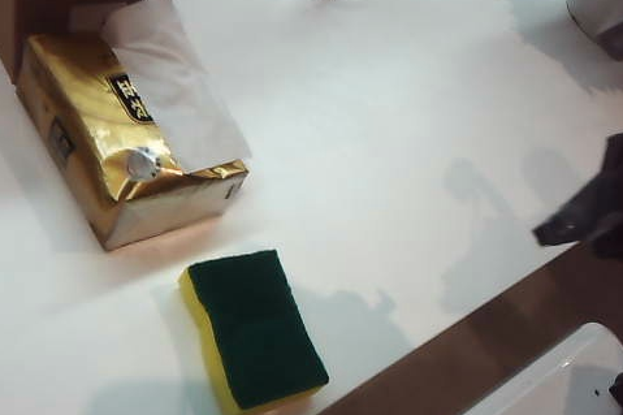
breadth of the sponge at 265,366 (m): 0.070
